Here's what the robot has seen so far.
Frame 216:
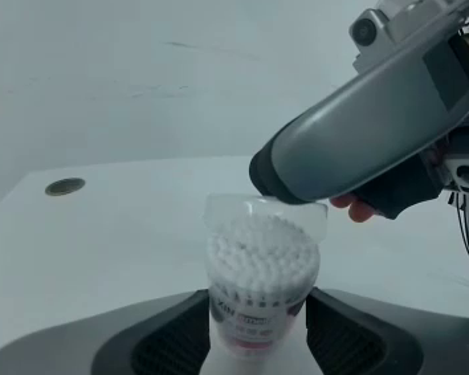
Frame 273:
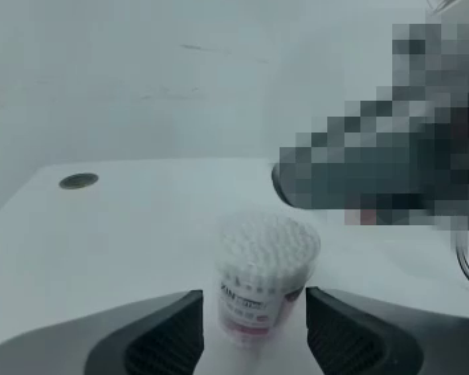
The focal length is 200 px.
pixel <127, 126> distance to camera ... 22.6 in
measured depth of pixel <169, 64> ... 21.5 in
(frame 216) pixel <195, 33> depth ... 20.9 in
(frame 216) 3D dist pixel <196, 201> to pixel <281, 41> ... 28.0 in
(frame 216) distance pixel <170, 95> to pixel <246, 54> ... 11.5 in
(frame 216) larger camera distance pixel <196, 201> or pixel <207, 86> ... pixel <207, 86>
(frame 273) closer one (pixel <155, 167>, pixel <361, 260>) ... pixel <361, 260>
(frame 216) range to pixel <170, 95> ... 22.8 in
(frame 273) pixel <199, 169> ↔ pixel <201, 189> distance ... 3.9 in
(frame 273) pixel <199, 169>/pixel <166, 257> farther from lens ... pixel <199, 169>
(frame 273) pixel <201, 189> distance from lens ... 13.3 in
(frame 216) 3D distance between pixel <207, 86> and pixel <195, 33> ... 6.7 in
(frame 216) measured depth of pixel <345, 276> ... 6.9 in
